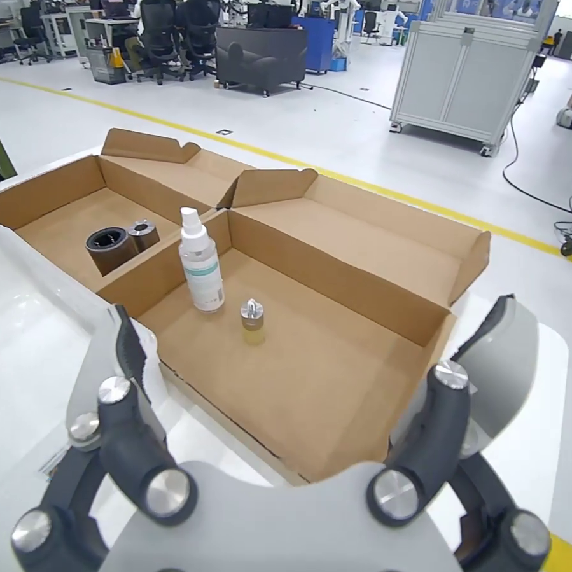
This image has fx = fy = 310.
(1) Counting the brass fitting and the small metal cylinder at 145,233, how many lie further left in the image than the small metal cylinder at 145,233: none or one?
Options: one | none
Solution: none
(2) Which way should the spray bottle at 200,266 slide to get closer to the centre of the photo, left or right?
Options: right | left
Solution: right
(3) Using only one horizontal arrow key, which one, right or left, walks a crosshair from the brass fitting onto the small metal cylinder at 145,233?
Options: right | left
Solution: left
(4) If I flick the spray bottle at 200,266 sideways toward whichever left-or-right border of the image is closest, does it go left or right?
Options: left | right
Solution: left
